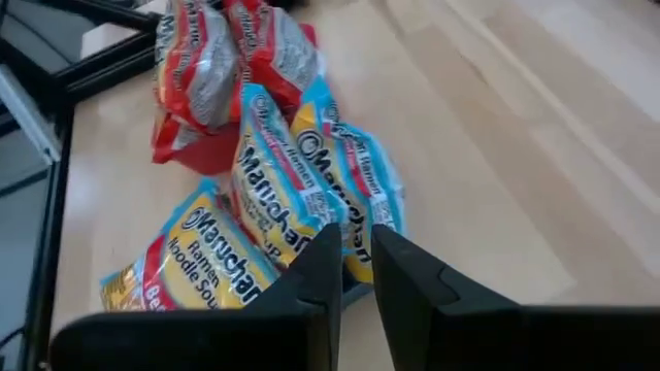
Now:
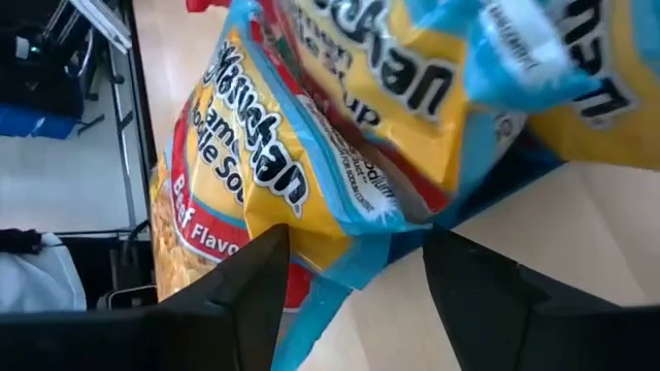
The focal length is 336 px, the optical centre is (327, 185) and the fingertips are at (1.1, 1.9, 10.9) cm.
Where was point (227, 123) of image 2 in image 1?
[207, 259]
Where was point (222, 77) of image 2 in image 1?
[205, 232]
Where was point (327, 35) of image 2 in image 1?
[262, 215]
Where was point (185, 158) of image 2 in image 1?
[161, 275]
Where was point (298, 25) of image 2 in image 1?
[247, 205]
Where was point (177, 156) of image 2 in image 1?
[151, 273]
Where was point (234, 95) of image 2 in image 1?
[215, 244]
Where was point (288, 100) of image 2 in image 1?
[251, 249]
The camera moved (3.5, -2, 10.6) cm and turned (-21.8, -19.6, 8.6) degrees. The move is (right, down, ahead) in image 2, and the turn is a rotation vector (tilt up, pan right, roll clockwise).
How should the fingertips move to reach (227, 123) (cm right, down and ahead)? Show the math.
Match in image 1: (207, 259)
Lens distortion: small
With the camera's turn undone = (207, 259) rotated by (21.8, 19.6, -8.6) degrees = (330, 136)
Parallax in x = 330 - 227 = 103 px
Pixels from centre = 330 - 327 = 3 px
Depth = (focal length * move right - pixels from centre * move ahead) / parallax = (336 * 3.5 - 3 * 10.6) / 103 = (1176 - 31.8) / 103 = 1144.2 / 103 = 11.1 cm
Right of the camera = (x - centre x) * depth / focal length = (227 - 327) * 11.1 / 336 = -3.3 cm
Down from the camera = (y - centre y) * depth / focal length = (123 - 185) * 11.1 / 336 = -2.0 cm
From the fingertips = (right, down, depth) - fingertips = (-3.3, -2.0, 11.1) - (1.1, 1.9, 10.9) = (-4.4, -3.9, 0.2) cm
Would closing now pinch that exact spot? no
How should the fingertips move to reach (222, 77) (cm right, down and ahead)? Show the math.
Match in image 1: (205, 232)
Lens distortion: small
With the camera's turn undone = (205, 232) rotated by (21.8, 19.6, -8.6) degrees = (323, 111)
Parallax in x = 323 - 222 = 101 px
Pixels from centre = 323 - 327 = -4 px
Depth = (focal length * move right - pixels from centre * move ahead) / parallax = (336 * 3.5 - (-4) * 10.6) / 101 = (1176 - (-42.4)) / 101 = 1218.4 / 101 = 12.1 cm
Right of the camera = (x - centre x) * depth / focal length = (222 - 327) * 12.1 / 336 = -3.8 cm
Down from the camera = (y - centre y) * depth / focal length = (77 - 185) * 12.1 / 336 = -3.9 cm
From the fingertips = (right, down, depth) - fingertips = (-3.8, -3.9, 12.1) - (1.1, 1.9, 10.9) = (-4.9, -5.8, 1.2) cm
Would closing now pinch that exact spot? no
